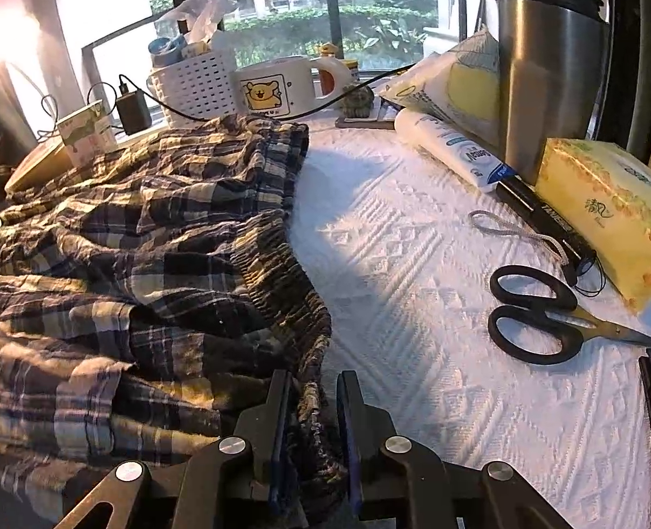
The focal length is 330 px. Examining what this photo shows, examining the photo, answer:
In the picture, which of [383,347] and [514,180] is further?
[514,180]

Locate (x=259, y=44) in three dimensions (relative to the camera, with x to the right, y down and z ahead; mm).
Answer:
(-376, -1338, 1654)

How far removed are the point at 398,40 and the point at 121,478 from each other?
2.242 meters

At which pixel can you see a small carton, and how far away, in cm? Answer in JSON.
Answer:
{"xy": [87, 132], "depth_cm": 33.8}

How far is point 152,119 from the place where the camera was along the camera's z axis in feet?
1.479

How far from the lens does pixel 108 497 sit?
0.154 ft

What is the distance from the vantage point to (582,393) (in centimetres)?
10.5

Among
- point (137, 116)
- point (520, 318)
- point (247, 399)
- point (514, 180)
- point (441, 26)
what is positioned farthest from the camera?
point (441, 26)

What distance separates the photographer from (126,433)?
9.1 cm

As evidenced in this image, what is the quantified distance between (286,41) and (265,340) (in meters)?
2.056

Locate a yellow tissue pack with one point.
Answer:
(614, 210)

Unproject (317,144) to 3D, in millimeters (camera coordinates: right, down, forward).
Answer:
(-7, -121, 319)

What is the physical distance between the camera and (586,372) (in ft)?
0.367

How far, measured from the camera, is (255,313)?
13.9cm

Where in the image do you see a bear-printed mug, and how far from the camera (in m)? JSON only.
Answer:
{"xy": [285, 91], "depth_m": 0.362}

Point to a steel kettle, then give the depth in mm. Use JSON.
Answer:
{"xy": [548, 75], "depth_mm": 168}

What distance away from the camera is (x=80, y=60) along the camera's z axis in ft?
4.445

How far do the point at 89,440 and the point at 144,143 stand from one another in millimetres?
338

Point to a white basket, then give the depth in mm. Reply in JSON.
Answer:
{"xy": [198, 80], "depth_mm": 339}

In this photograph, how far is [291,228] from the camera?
8.48 inches

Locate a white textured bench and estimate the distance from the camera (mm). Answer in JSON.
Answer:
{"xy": [425, 307], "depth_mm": 154}

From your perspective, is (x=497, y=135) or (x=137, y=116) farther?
(x=137, y=116)

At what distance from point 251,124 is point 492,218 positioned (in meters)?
0.213
